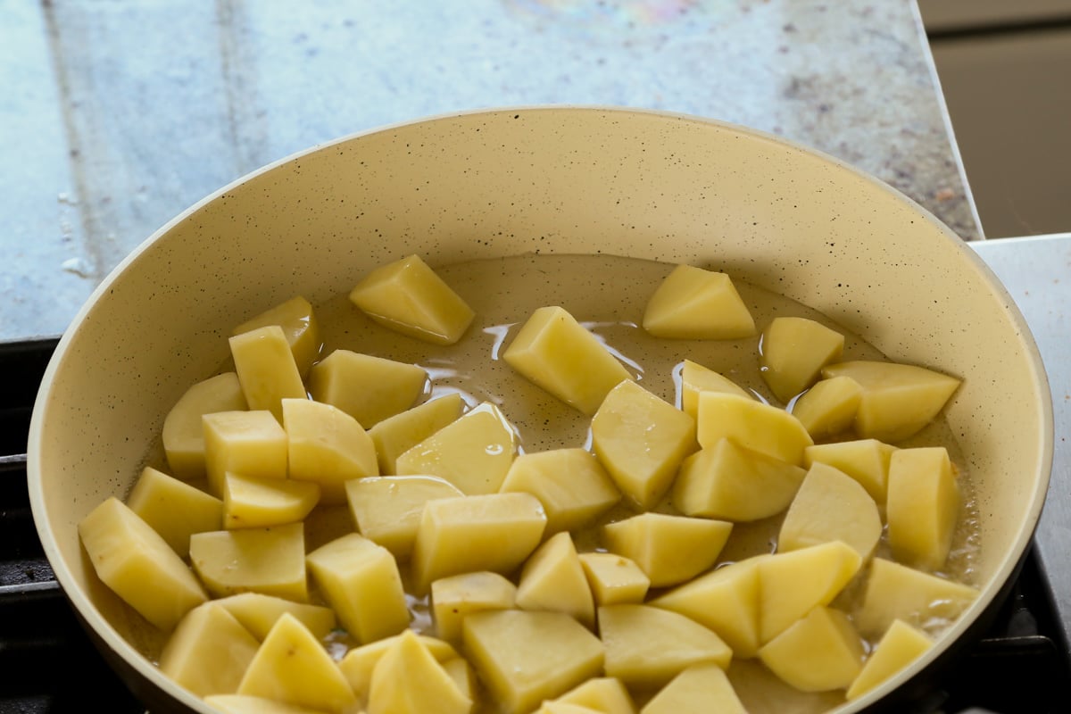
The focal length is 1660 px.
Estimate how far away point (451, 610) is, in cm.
41.3
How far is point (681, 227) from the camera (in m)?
0.514
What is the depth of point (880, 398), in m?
0.470
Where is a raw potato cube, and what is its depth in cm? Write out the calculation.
Location: (894, 396)
Opposite edges: (821, 375), (944, 402)
Span in the image = sqrt((944 - 821)^2 + (402 - 375)^2) = 126 px
Real span: about 3.6 cm
Depth = focal length * real span / span in the image = 1660 * 3.6 / 126 = 47.4 cm
